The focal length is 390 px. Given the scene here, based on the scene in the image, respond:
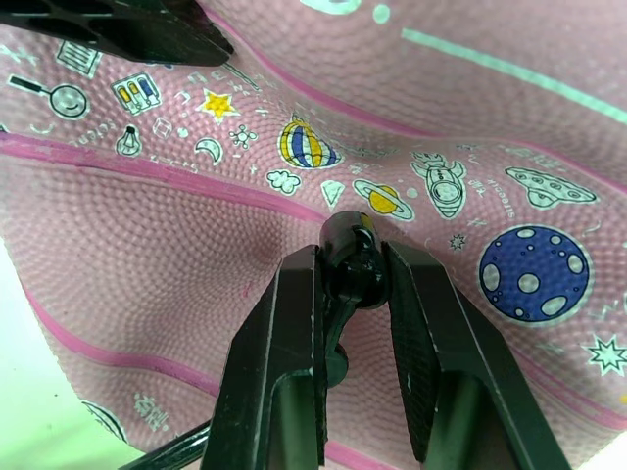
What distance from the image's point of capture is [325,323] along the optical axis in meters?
0.09

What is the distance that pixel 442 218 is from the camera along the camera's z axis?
0.10 metres

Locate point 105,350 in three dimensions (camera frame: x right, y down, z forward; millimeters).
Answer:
(-53, 30, 97)

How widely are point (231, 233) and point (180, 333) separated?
3.1cm

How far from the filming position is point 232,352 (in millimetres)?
65

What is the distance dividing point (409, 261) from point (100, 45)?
0.242 feet

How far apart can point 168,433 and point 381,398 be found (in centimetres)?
5.8

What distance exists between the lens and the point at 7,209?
8.3 cm

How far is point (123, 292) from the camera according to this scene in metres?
0.09

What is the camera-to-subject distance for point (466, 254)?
97 millimetres

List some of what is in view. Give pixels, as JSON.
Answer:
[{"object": "needle", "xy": [350, 256]}]

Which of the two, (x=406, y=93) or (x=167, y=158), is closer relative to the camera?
(x=406, y=93)

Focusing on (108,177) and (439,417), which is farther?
(108,177)

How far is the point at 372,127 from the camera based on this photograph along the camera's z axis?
0.07 metres

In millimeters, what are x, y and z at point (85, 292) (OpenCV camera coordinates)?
(-55, 14, 91)

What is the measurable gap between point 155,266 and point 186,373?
1.31 inches

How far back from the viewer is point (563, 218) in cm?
8.3
